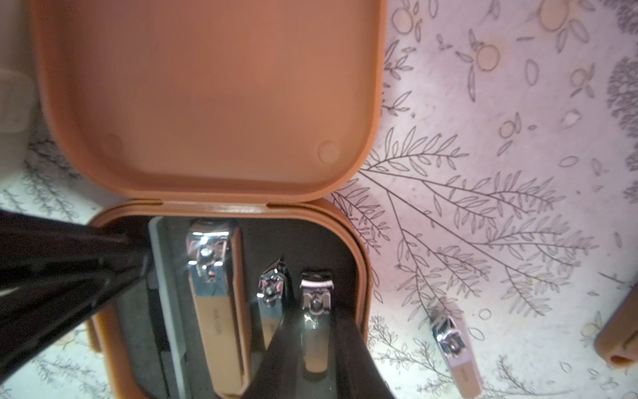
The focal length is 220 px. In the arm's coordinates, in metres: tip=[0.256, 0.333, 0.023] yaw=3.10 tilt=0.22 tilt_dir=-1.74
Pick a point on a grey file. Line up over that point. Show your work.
Grey file: pixel (165, 293)
Spot straight below the gripper: (316, 324)
Error right in the picture ≈ -0.063 m
Error up in the picture ≈ 0.013 m
Picture right, in the arm's axes = (cos(yaw), sin(yaw)) = (cos(3.10), sin(3.10)) = (-0.999, 0.042)
Picture up, in the arm's axes = (-sin(yaw), cos(yaw)) = (-0.042, -0.999)
Move = error right × picture right + error up × picture up = -0.063 × (-0.999, 0.042) + 0.013 × (-0.042, -0.999) = (0.062, -0.016) m
New position = tip + move = (0.256, 0.333) + (0.062, -0.016) = (0.318, 0.317) m
Length of the move = √(0.062² + (-0.016)²) = 0.064 m
Lined up already (within 0.02 m)? 0.064 ≥ 0.02, so no
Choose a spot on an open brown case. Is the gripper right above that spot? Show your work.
Open brown case: pixel (361, 263)
Spot straight below the gripper: (316, 324)
Error right in the picture ≈ 0.017 m
Error up in the picture ≈ 0.029 m
Picture right, in the arm's axes = (cos(yaw), sin(yaw)) = (cos(3.10), sin(3.10)) = (-0.999, 0.042)
Picture up, in the arm's axes = (-sin(yaw), cos(yaw)) = (-0.042, -0.999)
Move = error right × picture right + error up × picture up = 0.017 × (-0.999, 0.042) + 0.029 × (-0.042, -0.999) = (-0.018, -0.028) m
New position = tip + move = (0.256, 0.333) + (-0.018, -0.028) = (0.238, 0.305) m
Length of the move = √((-0.018)² + (-0.028)²) = 0.033 m
Lined up (within 0.02 m)? 0.033 ≥ 0.02, so no
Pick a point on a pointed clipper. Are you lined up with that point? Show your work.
Pointed clipper: pixel (272, 293)
Spot straight below the gripper: (316, 324)
Error right in the picture ≈ -0.018 m
Error up in the picture ≈ 0.015 m
Picture right, in the arm's axes = (cos(yaw), sin(yaw)) = (cos(3.10), sin(3.10)) = (-0.999, 0.042)
Picture up, in the arm's axes = (-sin(yaw), cos(yaw)) = (-0.042, -0.999)
Move = error right × picture right + error up × picture up = -0.018 × (-0.999, 0.042) + 0.015 × (-0.042, -0.999) = (0.017, -0.016) m
New position = tip + move = (0.256, 0.333) + (0.017, -0.016) = (0.273, 0.317) m
Length of the move = √(0.017² + (-0.016)²) = 0.023 m
Lined up (within 0.02 m)? 0.023 ≥ 0.02, so no
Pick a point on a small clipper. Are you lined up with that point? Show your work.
Small clipper: pixel (316, 293)
Spot straight below the gripper: (316, 324)
Error right in the picture ≈ -0.001 m
Error up in the picture ≈ 0.016 m
Picture right, in the arm's axes = (cos(yaw), sin(yaw)) = (cos(3.10), sin(3.10)) = (-0.999, 0.042)
Picture up, in the arm's axes = (-sin(yaw), cos(yaw)) = (-0.042, -0.999)
Move = error right × picture right + error up × picture up = -0.001 × (-0.999, 0.042) + 0.016 × (-0.042, -0.999) = (0.000, -0.016) m
New position = tip + move = (0.256, 0.333) + (0.000, -0.016) = (0.256, 0.317) m
Length of the move = √(0.000² + (-0.016)²) = 0.016 m
Lined up (within 0.02 m)? 0.016 < 0.02, so yes
